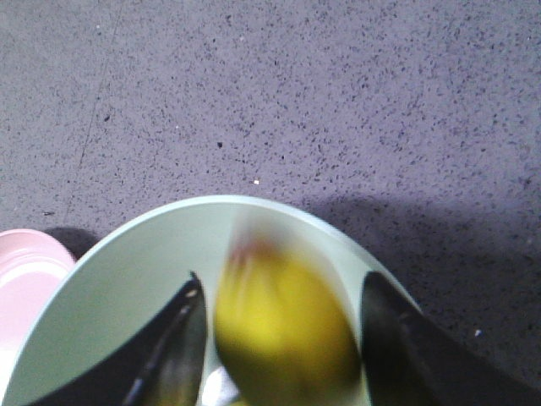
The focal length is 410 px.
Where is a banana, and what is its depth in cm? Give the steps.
Location: (286, 346)
Edge pixels: (214, 319), (347, 319)
Apparent span = 347 − 214 = 133 px
True span ≈ 4.1 cm
Distance from the camera = focal length × true span ÷ apparent span = 410 × 4.1 ÷ 133 = 12.6 cm
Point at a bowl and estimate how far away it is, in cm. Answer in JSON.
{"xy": [130, 274], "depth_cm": 21.6}
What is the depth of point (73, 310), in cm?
21.3
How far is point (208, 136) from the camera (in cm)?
32.5
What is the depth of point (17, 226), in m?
0.381
